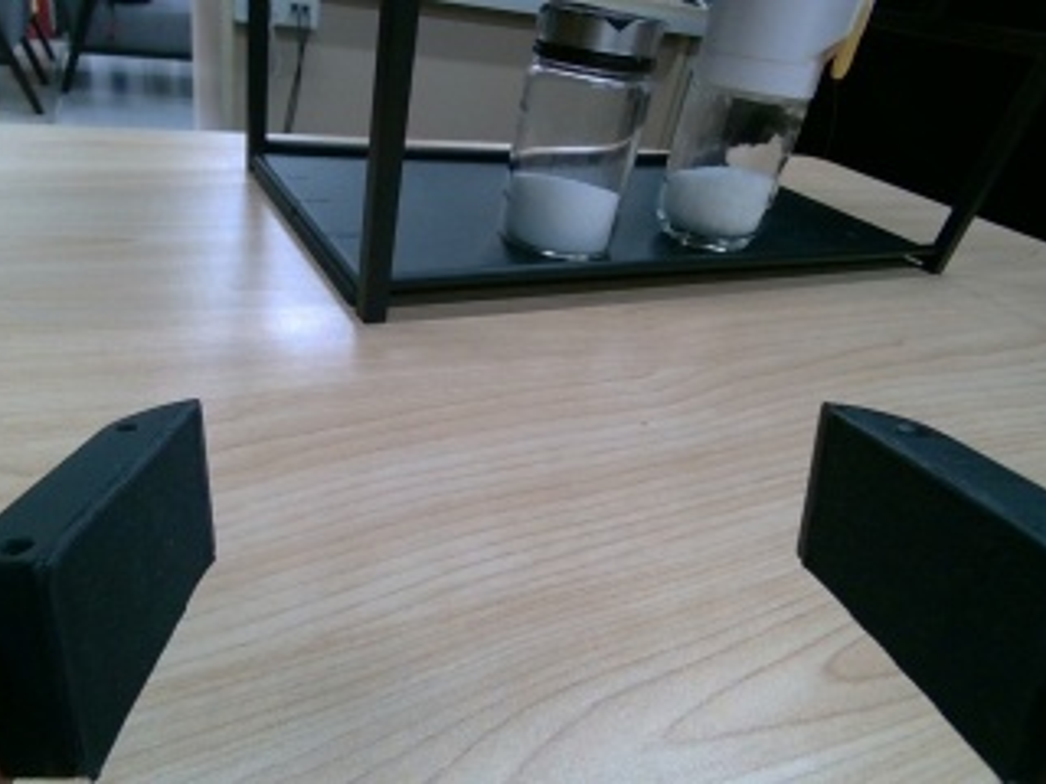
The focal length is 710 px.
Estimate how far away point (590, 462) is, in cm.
22.6
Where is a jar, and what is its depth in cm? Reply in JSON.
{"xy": [586, 86], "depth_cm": 30.2}
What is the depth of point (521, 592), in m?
0.175
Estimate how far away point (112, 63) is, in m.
3.692
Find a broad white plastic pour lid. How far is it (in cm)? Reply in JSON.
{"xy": [769, 40], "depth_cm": 32.4}
